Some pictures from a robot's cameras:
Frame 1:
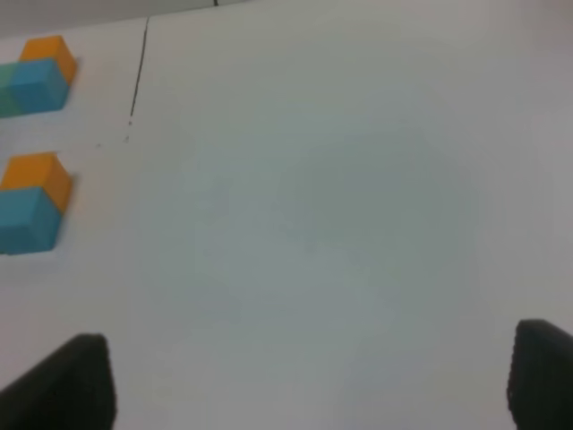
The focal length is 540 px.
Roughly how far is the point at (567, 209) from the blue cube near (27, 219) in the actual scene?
39.0 cm
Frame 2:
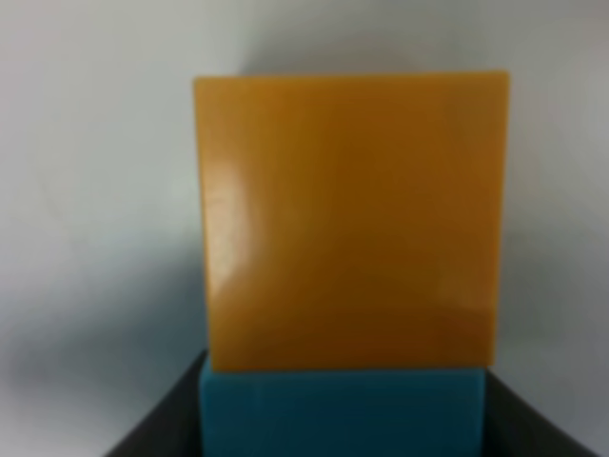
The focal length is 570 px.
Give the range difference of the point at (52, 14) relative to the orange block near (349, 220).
3.4 cm
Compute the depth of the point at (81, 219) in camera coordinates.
13.6 cm
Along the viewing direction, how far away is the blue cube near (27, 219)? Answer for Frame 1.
40.2 cm
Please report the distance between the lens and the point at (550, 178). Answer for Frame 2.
13.2 cm
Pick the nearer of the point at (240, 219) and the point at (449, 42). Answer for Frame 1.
the point at (240, 219)
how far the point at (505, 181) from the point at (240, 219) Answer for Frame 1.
20.2 cm
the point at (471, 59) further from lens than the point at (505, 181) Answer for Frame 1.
yes
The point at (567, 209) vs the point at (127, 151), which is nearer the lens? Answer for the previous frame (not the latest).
the point at (567, 209)
